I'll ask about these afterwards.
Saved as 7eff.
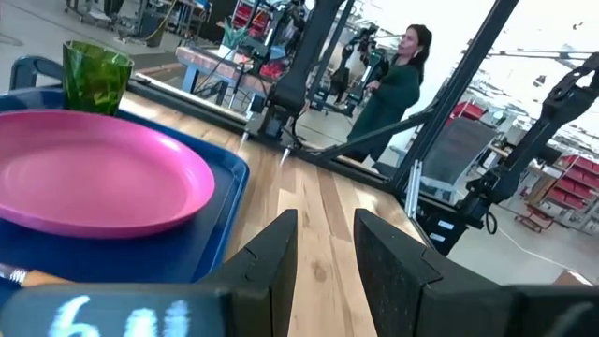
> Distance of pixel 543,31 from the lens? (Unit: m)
Roughly 3.95 m
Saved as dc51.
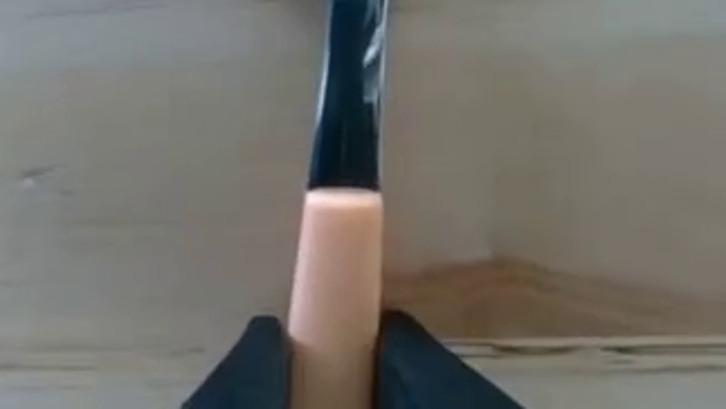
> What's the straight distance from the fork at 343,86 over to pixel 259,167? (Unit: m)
Roughly 0.02 m
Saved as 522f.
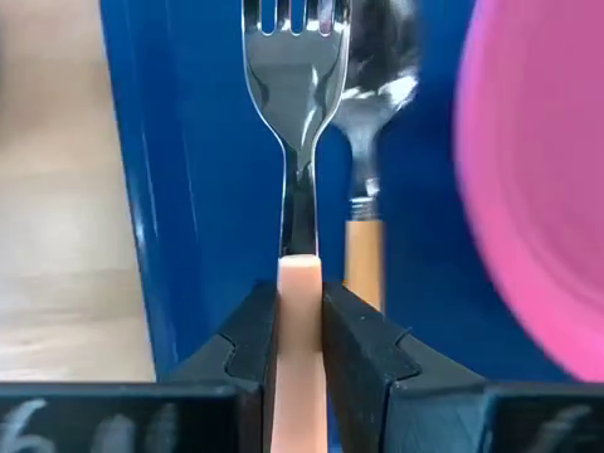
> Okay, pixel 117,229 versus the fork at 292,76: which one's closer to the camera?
The fork at 292,76
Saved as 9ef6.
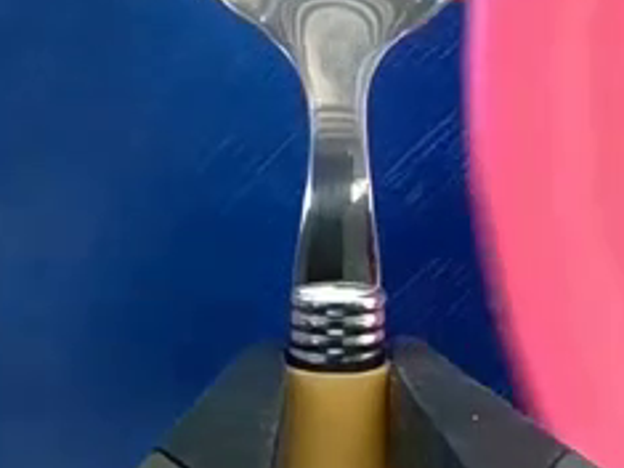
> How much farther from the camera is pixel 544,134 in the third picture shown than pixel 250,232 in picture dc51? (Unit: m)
0.07 m
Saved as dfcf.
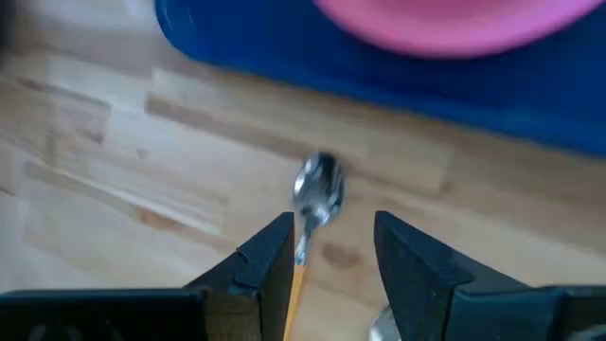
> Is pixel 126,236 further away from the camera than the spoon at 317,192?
Yes
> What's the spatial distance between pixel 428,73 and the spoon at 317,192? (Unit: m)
Roughly 0.13 m
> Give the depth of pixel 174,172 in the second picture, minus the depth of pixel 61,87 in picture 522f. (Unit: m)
-0.07 m
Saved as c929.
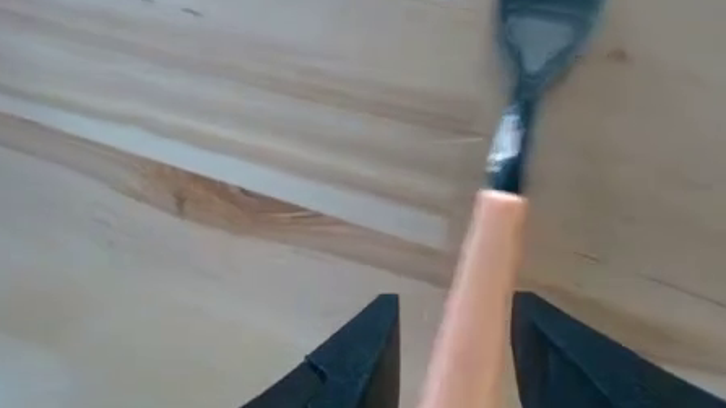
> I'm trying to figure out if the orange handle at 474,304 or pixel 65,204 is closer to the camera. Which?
The orange handle at 474,304
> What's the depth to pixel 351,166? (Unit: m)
Roughly 0.15 m
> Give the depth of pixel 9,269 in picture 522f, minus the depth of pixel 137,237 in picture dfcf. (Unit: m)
-0.13 m
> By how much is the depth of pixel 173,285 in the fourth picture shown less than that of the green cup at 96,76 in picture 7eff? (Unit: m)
0.28 m
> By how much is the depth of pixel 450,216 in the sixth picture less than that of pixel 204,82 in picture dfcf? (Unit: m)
0.14 m
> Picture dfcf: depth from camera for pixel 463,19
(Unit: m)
Roughly 0.22 m
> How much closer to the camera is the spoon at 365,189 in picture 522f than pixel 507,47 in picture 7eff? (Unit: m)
3.93 m
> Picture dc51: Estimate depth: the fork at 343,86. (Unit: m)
Roughly 0.09 m
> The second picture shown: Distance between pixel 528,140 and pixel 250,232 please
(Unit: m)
Roughly 0.04 m
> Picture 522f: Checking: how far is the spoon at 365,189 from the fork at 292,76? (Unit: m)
Roughly 0.10 m
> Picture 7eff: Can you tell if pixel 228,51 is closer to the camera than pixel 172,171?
No
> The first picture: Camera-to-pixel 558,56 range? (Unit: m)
Roughly 3.96 m
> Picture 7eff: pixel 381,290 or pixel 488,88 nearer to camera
Pixel 381,290
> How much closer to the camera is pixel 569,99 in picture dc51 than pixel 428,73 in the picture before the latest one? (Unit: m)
0.13 m
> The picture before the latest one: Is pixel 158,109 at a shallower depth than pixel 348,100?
No
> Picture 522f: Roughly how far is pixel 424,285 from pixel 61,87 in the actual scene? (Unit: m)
Roughly 0.19 m
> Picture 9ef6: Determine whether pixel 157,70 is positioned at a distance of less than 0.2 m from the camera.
Yes
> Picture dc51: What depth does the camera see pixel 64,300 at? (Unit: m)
Roughly 0.11 m
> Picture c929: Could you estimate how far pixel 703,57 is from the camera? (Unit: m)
Roughly 0.11 m
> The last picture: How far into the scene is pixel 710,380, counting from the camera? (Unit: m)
Roughly 0.12 m
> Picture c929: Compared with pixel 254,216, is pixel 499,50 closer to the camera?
Yes
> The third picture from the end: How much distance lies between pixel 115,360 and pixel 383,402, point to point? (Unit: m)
Roughly 0.07 m
